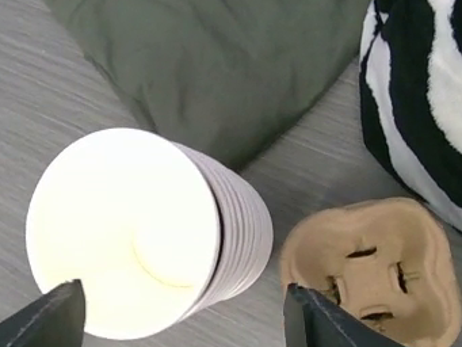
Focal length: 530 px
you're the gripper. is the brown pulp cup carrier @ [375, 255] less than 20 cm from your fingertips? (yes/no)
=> no
